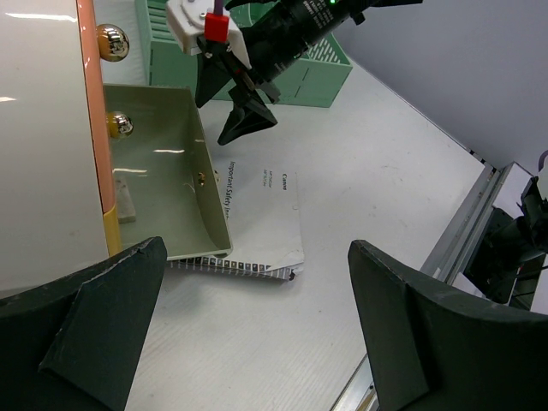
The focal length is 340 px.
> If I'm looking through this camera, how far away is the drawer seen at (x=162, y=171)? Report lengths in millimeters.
Somewhere near 423 millimeters.
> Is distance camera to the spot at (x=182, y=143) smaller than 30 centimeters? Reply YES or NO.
NO
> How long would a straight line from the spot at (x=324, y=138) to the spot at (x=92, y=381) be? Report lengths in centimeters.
Somewhere around 53.2 centimeters.
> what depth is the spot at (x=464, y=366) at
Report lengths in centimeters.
Estimated at 6.2 centimeters.
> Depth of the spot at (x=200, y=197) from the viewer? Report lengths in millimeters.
About 392 millimeters from the camera.
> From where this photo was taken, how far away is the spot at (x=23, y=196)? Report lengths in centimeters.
Its depth is about 16.6 centimeters.
